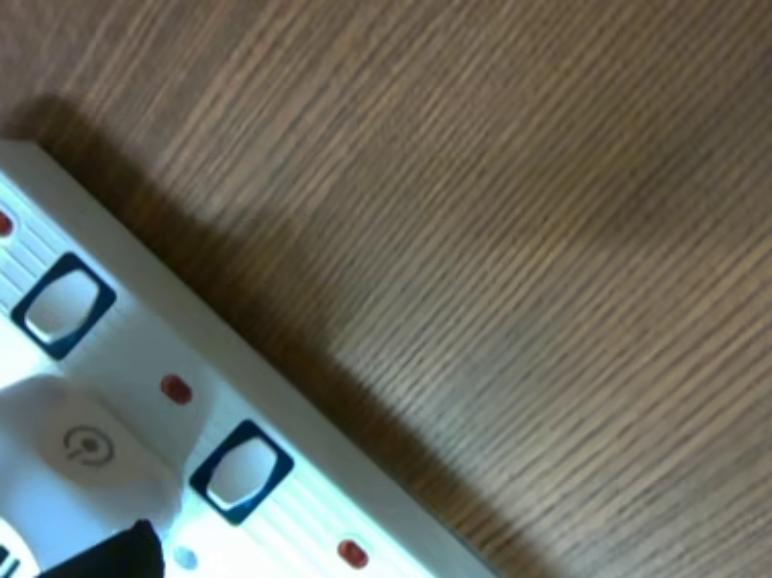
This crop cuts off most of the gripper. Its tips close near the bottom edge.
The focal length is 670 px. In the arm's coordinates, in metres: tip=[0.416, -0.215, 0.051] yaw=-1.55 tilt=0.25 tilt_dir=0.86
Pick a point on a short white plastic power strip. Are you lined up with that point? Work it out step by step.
Short white plastic power strip: pixel (1, 286)
Going straight down, the gripper lands at: (533, 401)
Error right in the image ≈ -0.118 m
Error up in the image ≈ 0.027 m
Image right, in the arm's axes = (cos(yaw), sin(yaw)) = (cos(-1.55), sin(-1.55)) = (0.021, -1.000)
Image up, in the arm's axes = (-sin(yaw), cos(yaw)) = (1.000, 0.021)
Move = error right × image right + error up × image up = -0.118 × (0.021, -1.000) + 0.027 × (1.000, 0.021) = (0.025, 0.119) m
New position = tip + move = (0.416, -0.215) + (0.025, 0.119) = (0.441, -0.096) m
Distance to move = √(0.025² + 0.119²) = 0.122 m
Lined up (within 0.02 m)? 0.122 ≥ 0.02, so no
